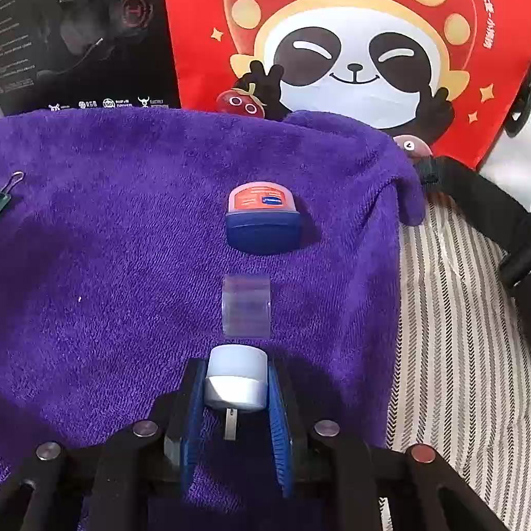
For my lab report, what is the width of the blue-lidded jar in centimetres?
3.6 cm

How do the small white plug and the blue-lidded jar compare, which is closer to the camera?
The small white plug

